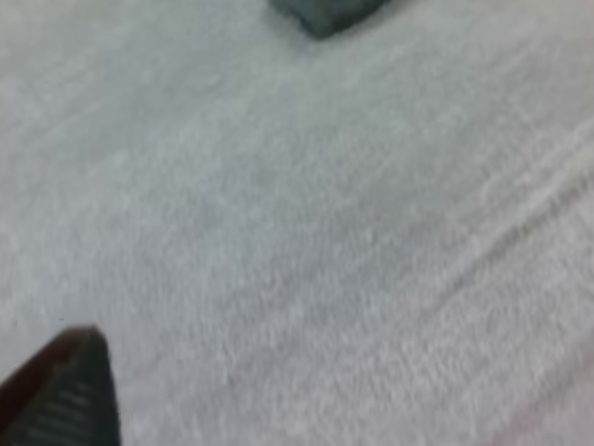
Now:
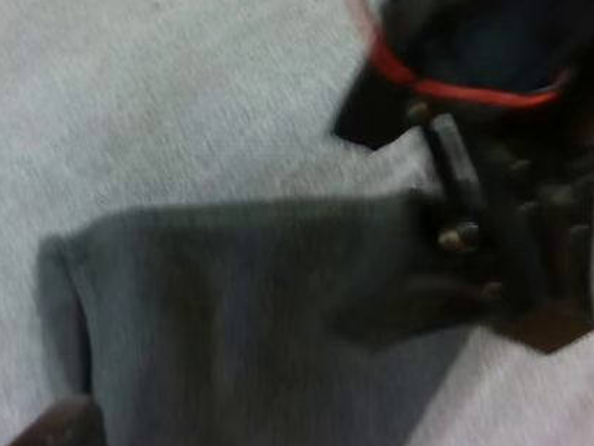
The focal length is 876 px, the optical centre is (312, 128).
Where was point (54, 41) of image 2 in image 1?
[212, 94]
